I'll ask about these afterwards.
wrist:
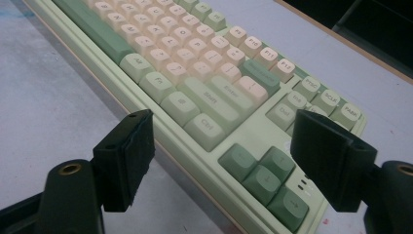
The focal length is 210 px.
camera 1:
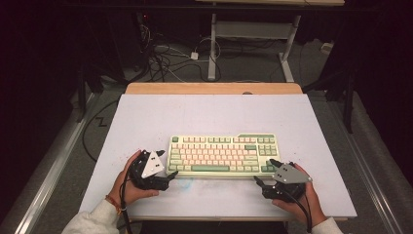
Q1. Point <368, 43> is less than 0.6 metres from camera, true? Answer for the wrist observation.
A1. Nope.

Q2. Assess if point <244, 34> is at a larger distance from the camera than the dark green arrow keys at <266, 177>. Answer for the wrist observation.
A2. Yep.

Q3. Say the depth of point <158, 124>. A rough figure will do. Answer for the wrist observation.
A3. Close to 0.14 metres.

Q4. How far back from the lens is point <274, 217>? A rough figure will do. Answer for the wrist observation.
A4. 0.12 metres or so.

